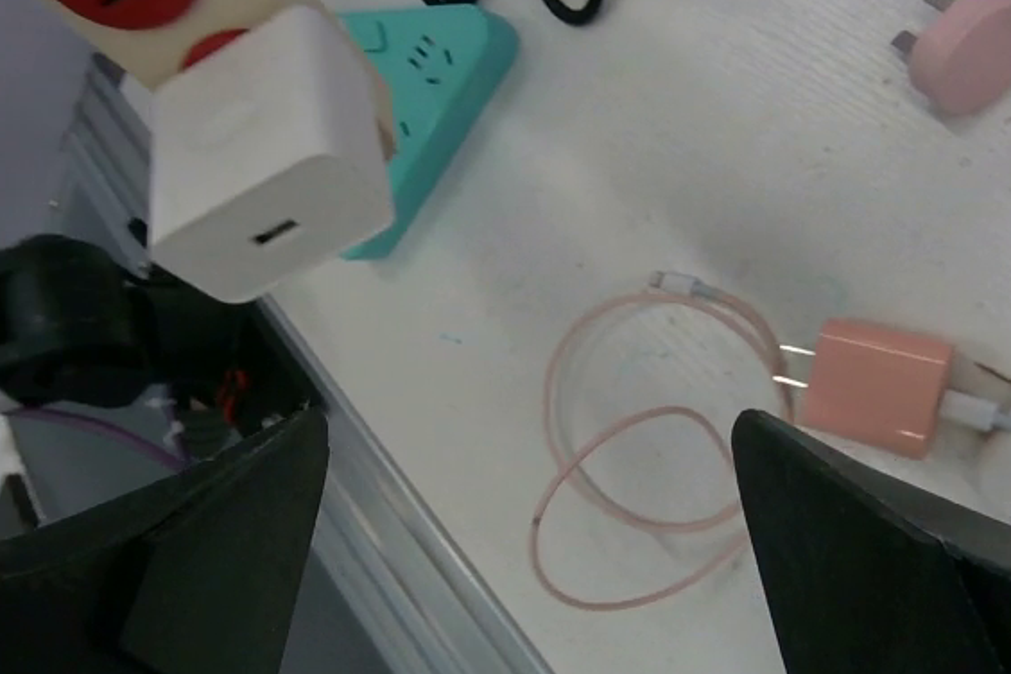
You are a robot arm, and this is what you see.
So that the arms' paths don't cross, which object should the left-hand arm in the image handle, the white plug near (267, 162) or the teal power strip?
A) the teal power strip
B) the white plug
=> B
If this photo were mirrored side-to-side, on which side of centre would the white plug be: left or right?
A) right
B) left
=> A
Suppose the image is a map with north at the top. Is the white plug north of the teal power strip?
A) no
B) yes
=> A
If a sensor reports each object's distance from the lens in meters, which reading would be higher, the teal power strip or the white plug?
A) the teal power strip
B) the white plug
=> A
